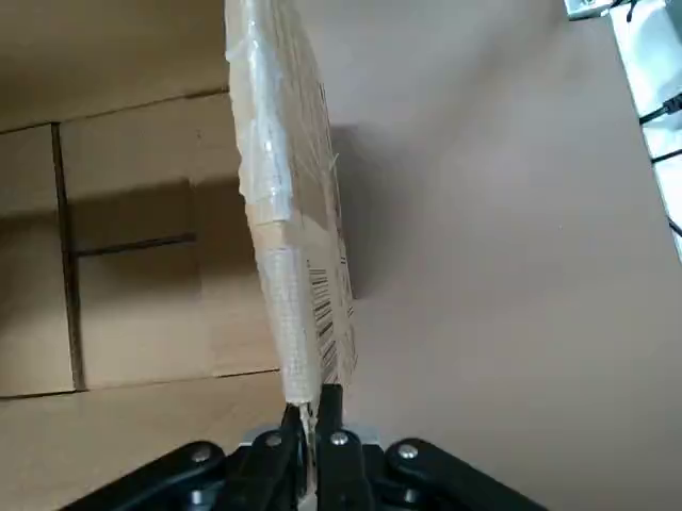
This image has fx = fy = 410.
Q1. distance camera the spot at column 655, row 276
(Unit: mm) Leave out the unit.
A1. 366

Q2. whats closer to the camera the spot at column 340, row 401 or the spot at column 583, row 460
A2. spot at column 340, row 401

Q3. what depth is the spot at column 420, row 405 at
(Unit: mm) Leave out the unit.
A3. 365

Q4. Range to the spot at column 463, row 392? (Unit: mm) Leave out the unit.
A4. 365

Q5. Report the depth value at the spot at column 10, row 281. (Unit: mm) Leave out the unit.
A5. 338

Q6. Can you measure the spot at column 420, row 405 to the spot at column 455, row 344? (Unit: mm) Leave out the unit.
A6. 62

